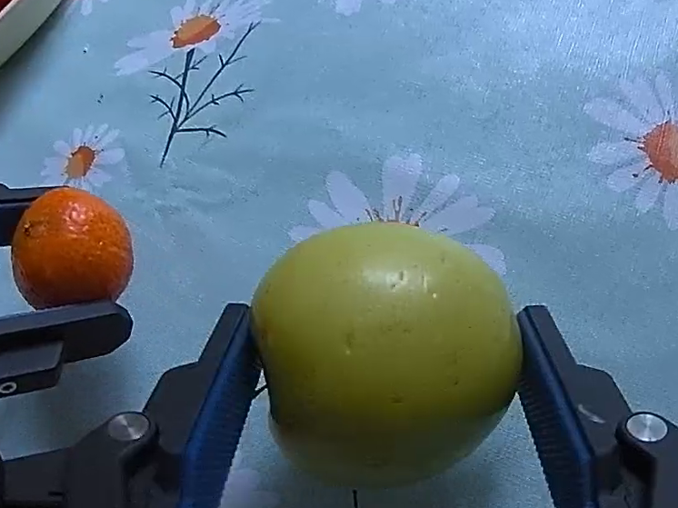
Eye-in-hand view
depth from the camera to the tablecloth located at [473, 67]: 190 mm
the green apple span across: 48 mm
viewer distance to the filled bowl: 222 mm
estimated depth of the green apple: 87 mm
